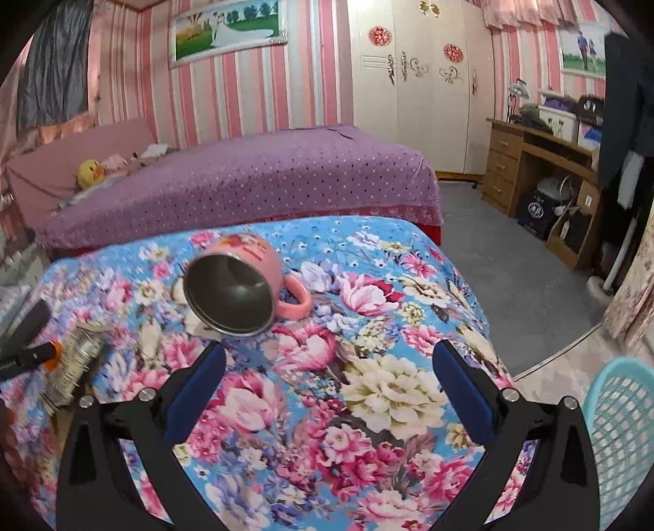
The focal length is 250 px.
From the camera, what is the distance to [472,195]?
1964 millimetres

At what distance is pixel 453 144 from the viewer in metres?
2.071

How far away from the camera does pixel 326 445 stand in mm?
125

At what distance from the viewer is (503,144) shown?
4.707ft

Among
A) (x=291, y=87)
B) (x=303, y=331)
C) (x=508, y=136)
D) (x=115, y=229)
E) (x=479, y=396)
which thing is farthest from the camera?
(x=291, y=87)

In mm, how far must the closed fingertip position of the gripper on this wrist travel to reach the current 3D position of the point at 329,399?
54

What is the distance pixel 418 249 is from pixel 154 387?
0.305 m

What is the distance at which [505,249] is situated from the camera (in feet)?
3.990

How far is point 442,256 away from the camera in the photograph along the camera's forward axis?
30.4cm

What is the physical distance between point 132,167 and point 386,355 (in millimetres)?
2284

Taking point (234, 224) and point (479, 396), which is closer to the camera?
point (479, 396)

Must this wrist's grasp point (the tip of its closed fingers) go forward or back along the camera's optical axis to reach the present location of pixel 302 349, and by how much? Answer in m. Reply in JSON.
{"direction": "forward", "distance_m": 0.054}

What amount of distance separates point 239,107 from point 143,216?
2086 millimetres

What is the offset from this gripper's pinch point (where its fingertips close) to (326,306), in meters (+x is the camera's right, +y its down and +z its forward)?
(-0.002, -0.003, 0.089)

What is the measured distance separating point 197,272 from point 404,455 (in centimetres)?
19.5

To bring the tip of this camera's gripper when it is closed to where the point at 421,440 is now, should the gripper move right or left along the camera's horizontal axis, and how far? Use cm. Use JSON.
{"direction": "right", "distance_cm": 5.6}

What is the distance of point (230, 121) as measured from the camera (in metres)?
2.259

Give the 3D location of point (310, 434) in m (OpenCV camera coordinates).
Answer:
(-0.010, 0.103, 0.131)

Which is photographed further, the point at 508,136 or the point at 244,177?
the point at 508,136

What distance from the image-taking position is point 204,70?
6.046ft

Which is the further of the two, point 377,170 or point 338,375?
point 377,170

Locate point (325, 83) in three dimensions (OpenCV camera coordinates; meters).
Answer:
(-0.027, -1.972, 2.157)

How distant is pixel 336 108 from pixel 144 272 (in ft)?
8.951

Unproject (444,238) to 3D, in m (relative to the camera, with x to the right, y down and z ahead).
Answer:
(0.671, -0.171, 1.329)

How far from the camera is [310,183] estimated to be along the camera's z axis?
32.36 inches

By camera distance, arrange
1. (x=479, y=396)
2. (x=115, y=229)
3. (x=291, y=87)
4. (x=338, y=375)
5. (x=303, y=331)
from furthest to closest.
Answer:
1. (x=291, y=87)
2. (x=115, y=229)
3. (x=303, y=331)
4. (x=338, y=375)
5. (x=479, y=396)

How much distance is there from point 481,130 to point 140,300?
2919 mm
